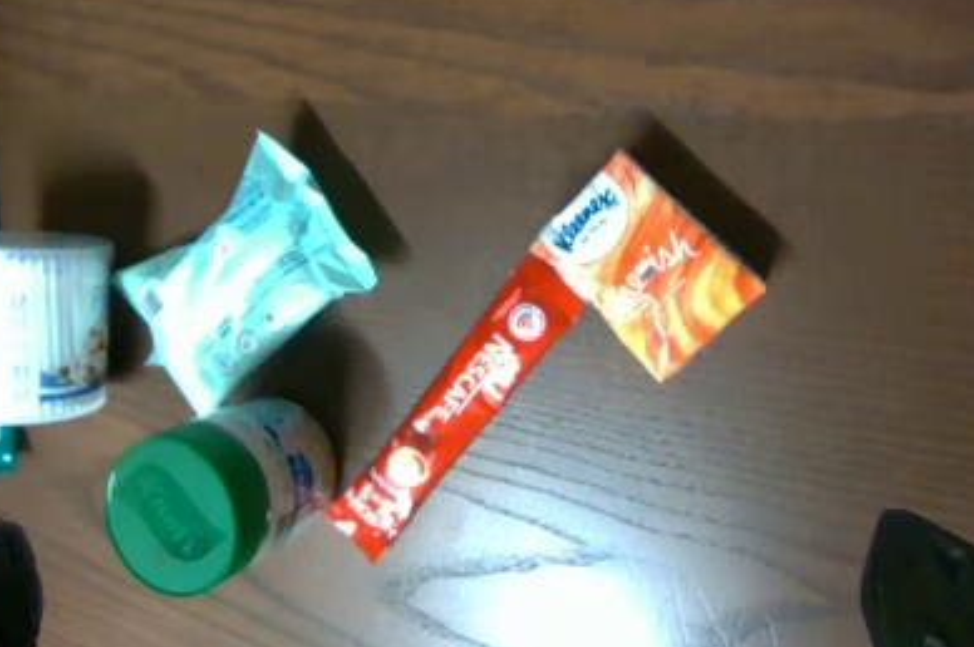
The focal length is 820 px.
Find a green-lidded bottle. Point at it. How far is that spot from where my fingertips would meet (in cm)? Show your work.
Where the fingertips would meet: at (435, 591), depth ≈ 9.5 cm
Green-lidded bottle: at (224, 480), depth ≈ 31.1 cm
Ahead = object depth − fingertip depth = 31.1 − 9.5 = 21.6 cm
Right of the fingertips ≈ -8.1 cm
Down from the fingertips ≈ 3.7 cm
Total distance = √(ahead² + right² + down²) = √(21.6² + (-8.1)² + 3.7²) = 23.4 cm
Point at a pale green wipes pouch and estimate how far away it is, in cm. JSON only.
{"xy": [224, 294], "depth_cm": 36.5}
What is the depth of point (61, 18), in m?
0.429
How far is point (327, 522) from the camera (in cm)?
39.0
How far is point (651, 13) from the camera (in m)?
0.318
